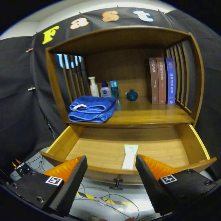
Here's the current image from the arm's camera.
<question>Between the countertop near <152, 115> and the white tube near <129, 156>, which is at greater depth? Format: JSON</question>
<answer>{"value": "countertop"}</answer>
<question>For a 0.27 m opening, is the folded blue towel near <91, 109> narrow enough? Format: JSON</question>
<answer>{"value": true}</answer>
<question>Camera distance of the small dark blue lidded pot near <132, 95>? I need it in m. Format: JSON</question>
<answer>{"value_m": 0.525}</answer>
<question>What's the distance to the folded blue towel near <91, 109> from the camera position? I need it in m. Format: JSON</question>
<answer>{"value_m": 0.391}</answer>
